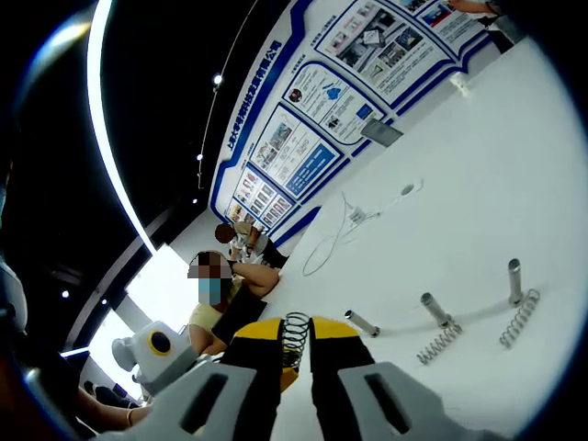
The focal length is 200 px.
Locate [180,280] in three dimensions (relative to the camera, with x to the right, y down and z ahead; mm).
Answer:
(-2680, 1226, 3722)

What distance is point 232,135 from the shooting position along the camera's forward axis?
2768 millimetres

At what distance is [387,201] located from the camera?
18.90 inches

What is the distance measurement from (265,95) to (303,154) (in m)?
0.982

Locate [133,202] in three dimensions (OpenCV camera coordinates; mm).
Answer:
(-2904, -437, 2487)

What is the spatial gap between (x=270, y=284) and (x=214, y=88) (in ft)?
8.702

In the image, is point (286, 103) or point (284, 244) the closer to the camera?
point (286, 103)

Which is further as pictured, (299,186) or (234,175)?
(234,175)

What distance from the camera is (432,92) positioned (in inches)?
46.69

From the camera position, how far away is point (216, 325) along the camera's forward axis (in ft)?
1.741

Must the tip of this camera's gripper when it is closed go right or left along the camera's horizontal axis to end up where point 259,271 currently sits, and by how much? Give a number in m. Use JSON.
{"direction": "left", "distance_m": 0.170}

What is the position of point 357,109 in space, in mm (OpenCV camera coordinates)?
(653, -1272, 1739)

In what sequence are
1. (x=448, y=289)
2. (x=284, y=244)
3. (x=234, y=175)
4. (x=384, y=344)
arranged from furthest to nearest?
(x=284, y=244), (x=234, y=175), (x=384, y=344), (x=448, y=289)

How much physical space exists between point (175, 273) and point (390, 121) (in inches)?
190.70

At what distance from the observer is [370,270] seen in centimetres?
33.6

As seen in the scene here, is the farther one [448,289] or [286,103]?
[286,103]

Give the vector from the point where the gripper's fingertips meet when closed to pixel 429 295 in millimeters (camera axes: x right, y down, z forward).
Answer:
(111, -2, 6)

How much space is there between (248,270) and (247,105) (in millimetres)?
2438

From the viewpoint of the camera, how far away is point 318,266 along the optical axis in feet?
1.869

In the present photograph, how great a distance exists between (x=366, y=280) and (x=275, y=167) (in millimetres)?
2784

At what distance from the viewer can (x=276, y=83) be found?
1.874 metres

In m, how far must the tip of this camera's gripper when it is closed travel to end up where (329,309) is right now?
0.257

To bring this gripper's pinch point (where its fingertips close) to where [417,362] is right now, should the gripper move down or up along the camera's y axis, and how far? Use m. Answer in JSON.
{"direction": "down", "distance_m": 0.076}

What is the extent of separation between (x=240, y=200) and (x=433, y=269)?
13.099 feet

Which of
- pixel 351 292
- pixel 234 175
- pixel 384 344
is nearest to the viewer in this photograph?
pixel 384 344

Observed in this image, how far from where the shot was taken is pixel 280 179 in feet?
9.827

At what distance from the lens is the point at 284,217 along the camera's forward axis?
362.0cm
